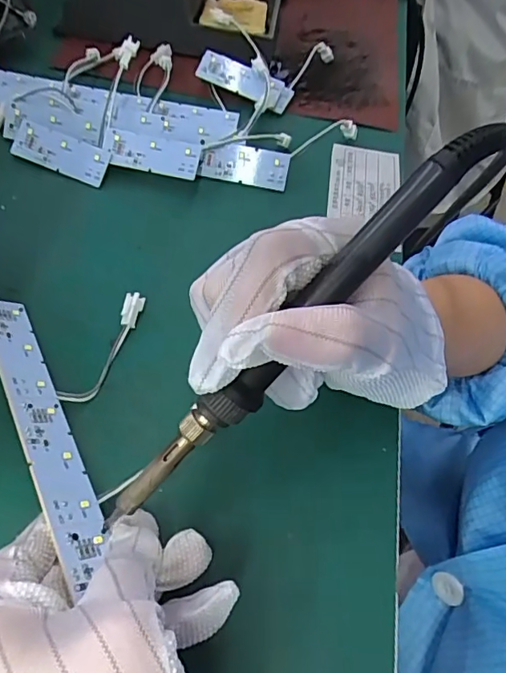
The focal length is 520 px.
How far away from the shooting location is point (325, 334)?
169 mm

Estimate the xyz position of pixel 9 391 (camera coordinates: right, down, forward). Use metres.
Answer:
(-0.112, 0.025, 0.235)

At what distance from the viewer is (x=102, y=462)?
0.241 m

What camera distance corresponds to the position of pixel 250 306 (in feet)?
0.576

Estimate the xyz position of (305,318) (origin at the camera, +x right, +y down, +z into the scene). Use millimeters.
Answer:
(17, -6, 172)

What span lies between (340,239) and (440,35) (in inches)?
34.76

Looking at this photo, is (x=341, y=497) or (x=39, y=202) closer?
(x=341, y=497)

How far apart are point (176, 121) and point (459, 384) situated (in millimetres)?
258

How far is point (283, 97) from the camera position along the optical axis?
0.406m

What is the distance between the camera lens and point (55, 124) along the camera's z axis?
34.8 cm

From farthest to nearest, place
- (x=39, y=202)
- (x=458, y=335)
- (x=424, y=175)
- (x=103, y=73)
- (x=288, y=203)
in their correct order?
(x=103, y=73), (x=288, y=203), (x=39, y=202), (x=458, y=335), (x=424, y=175)

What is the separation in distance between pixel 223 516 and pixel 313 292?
0.117m

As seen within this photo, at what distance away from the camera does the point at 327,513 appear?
9.76 inches

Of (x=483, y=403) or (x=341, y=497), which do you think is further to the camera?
(x=483, y=403)

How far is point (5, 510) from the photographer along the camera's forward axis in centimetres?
22.0

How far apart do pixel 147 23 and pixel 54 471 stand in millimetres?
410

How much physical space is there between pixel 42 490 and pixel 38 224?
0.185 metres

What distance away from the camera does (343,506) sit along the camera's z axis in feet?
0.824

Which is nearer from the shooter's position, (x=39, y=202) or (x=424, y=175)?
(x=424, y=175)

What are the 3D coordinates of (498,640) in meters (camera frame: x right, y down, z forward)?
(0.119, 0.148, 0.254)

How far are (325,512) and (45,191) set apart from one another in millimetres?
263

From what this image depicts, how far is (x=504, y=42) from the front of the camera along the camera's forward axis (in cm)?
86.1

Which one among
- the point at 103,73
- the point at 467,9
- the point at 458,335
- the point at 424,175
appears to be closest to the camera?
the point at 424,175
